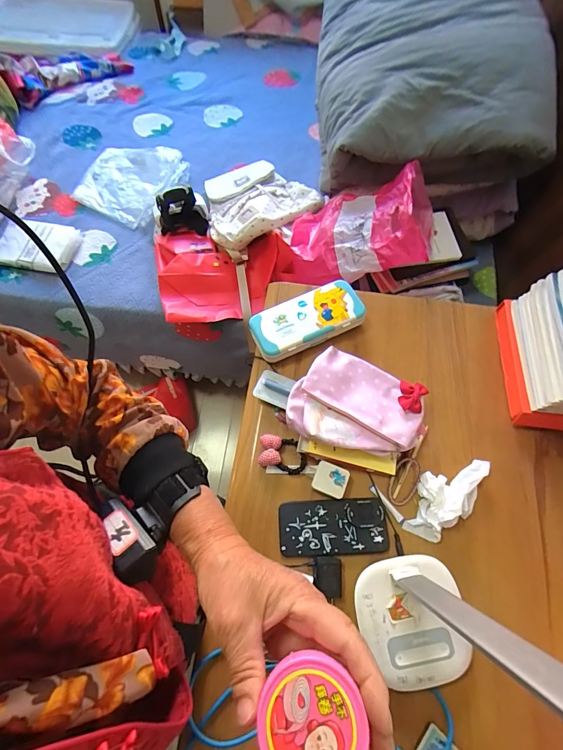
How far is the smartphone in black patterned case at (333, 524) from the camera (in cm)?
53.8
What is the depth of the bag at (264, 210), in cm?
107.1
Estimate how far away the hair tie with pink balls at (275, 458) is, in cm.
57.7
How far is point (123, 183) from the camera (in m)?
1.113
